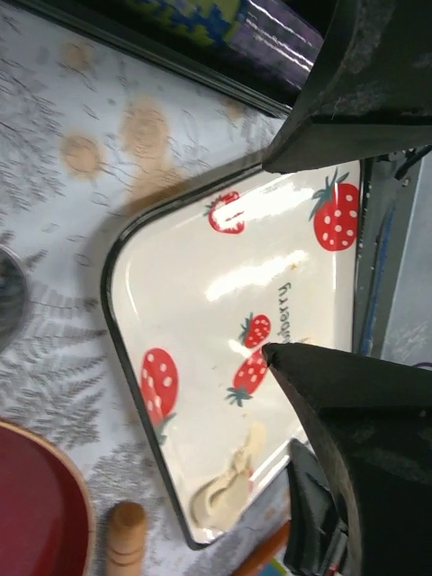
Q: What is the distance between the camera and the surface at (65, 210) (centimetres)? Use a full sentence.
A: The z-distance from the camera to the surface at (65, 210) is 19.5cm.
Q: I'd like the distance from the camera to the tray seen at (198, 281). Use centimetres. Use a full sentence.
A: In camera coordinates, the tray seen at (198, 281) has a depth of 27.5cm.
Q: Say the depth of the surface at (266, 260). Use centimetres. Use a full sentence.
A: The surface at (266, 260) lies at roughly 32.0cm from the camera.
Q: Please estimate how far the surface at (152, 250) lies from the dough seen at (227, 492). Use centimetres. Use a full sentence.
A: Between the surface at (152, 250) and the dough seen at (227, 492), the distance is 27.5cm.
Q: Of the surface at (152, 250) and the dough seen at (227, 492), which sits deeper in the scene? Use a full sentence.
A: Of the surface at (152, 250) and the dough seen at (227, 492), the one sitting further away is the dough seen at (227, 492).
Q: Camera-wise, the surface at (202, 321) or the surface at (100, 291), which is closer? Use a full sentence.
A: Measured from the camera, the closer of the surface at (202, 321) and the surface at (100, 291) is the surface at (100, 291).
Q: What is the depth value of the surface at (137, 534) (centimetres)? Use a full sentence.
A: The distance between the lens and the surface at (137, 534) is 29.2cm.
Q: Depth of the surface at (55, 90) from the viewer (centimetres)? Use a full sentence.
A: Looking through the camera, the surface at (55, 90) is about 17.1cm away.
